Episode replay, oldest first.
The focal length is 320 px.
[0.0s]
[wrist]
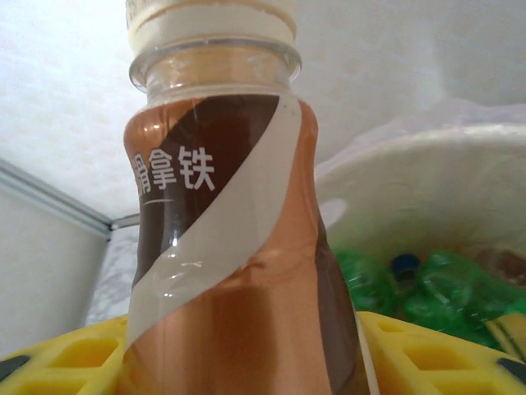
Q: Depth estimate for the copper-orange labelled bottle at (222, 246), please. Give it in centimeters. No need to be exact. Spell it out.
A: Six centimetres.
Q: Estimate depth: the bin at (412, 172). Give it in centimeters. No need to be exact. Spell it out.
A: Twenty-three centimetres.
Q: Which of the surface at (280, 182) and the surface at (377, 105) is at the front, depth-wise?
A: The surface at (280, 182).
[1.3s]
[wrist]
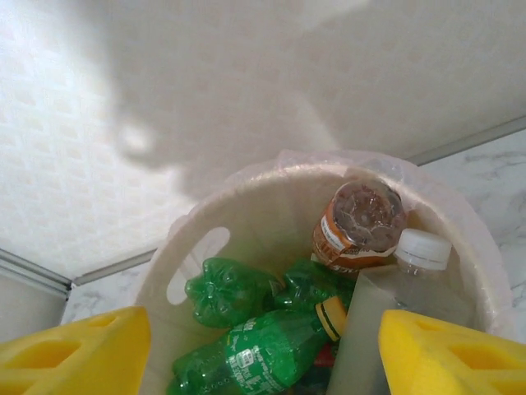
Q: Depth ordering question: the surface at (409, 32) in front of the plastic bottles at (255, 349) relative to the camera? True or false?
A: False.
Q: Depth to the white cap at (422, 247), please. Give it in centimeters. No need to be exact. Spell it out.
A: Twenty-one centimetres.
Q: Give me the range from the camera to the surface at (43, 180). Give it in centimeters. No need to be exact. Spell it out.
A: Fifty-eight centimetres.
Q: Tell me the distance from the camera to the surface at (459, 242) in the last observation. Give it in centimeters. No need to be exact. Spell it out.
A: Nineteen centimetres.
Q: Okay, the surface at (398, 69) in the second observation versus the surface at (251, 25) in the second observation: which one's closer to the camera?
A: The surface at (251, 25) in the second observation.
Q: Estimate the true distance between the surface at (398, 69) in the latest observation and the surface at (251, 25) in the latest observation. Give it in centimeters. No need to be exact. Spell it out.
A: Twenty-two centimetres.
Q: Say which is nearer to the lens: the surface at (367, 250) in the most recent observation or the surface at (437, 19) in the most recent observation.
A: The surface at (367, 250) in the most recent observation.
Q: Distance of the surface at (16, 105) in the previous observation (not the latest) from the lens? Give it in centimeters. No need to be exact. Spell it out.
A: Fifty centimetres.
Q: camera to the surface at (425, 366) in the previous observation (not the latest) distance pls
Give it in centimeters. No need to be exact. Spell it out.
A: Seven centimetres.
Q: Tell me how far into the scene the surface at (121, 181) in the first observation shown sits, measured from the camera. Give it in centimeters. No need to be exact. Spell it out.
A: Sixty-eight centimetres.
